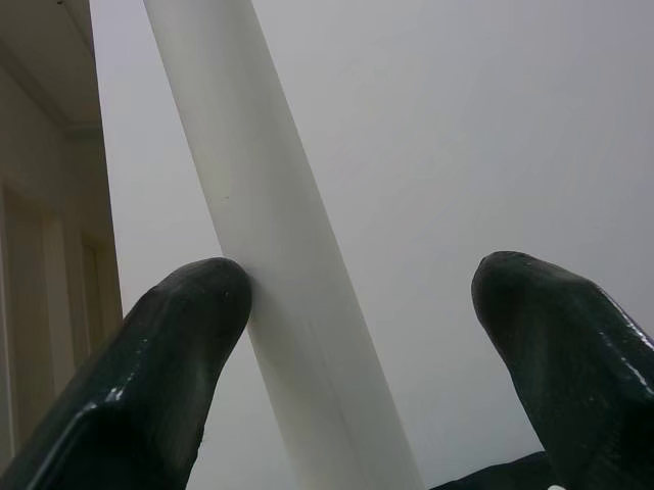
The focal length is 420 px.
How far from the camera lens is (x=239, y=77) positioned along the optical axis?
10.1cm

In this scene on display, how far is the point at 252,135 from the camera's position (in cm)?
10.0

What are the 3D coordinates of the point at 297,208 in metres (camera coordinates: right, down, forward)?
(-0.009, -0.008, 0.102)

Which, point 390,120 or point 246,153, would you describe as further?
point 390,120

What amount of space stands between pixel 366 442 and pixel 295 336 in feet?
0.099

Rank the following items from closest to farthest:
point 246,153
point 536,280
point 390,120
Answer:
point 536,280 → point 246,153 → point 390,120

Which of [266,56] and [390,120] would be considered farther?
[390,120]

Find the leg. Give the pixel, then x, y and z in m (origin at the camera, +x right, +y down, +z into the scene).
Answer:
[275,265], at (-0.014, 0.006, 0.099)

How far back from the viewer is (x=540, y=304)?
7.5cm

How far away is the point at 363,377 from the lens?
101mm

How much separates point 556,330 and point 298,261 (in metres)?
0.057

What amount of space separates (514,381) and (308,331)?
0.154 feet

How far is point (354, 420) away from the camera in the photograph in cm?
9.7

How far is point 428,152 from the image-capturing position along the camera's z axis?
1.822ft

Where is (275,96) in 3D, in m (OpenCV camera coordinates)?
(-0.015, -0.038, 0.106)

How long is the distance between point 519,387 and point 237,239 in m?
0.072

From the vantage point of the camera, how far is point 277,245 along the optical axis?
100mm

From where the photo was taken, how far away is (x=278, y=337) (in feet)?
0.320
